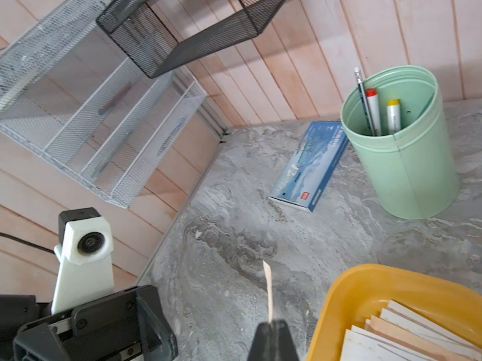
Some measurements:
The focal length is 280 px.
How far is it from the shallow rounded plastic storage box located at [364, 288] over to the blue-covered booklet located at [297, 190]?
22.7 cm
How much distance separates the camera from the blue-covered booklet?
53.2 cm
The shallow rounded plastic storage box located at [364, 288] or the white perforated plastic file organizer located at [63, 93], farther from camera?
the white perforated plastic file organizer
How far does the mint-green round plastic cup lie from the point of view of this shot?
31.2 cm
How long would the blue-covered booklet be if I held it up to a ruler?
18.9 cm
